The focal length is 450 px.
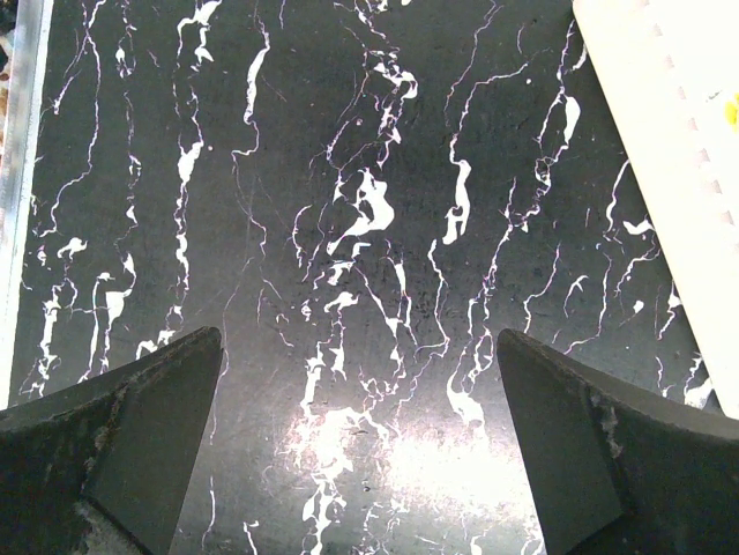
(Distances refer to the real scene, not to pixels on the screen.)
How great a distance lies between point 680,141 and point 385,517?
10.90 inches

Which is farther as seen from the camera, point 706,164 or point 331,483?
point 331,483

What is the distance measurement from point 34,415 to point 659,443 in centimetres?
10.1

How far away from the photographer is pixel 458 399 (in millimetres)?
290

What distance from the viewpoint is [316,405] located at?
0.300 m

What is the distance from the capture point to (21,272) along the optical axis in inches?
12.47

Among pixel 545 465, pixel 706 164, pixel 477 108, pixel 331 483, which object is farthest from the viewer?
pixel 331 483

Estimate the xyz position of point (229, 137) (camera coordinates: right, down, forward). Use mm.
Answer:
(-86, -94, 294)

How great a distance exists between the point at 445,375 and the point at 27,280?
0.975ft

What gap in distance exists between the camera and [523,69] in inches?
10.72

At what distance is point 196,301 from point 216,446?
101 mm

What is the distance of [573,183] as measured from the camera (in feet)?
0.897

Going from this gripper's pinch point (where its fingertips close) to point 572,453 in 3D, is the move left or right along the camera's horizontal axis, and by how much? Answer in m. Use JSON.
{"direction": "right", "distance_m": 0.046}

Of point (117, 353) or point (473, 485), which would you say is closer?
point (473, 485)

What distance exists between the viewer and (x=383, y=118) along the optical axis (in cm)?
28.3

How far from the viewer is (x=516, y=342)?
0.437 ft

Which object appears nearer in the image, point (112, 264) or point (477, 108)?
point (477, 108)

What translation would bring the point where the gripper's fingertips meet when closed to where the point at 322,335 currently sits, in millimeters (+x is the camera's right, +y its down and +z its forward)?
(-24, 17, 147)

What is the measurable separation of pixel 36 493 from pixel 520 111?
28.7cm

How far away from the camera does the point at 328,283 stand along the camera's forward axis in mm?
293

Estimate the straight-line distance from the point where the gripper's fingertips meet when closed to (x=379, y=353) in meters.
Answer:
0.147

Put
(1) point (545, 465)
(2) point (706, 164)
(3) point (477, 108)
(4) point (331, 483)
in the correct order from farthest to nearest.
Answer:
(4) point (331, 483) > (3) point (477, 108) > (2) point (706, 164) > (1) point (545, 465)

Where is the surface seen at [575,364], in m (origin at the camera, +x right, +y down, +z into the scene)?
(0.052, 0.020, 0.108)

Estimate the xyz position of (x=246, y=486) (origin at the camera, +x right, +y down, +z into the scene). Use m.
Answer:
(-0.078, 0.140, 0.309)

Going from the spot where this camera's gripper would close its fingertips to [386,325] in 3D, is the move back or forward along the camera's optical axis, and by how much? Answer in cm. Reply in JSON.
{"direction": "forward", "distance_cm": 14.2}

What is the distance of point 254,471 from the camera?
0.308 meters
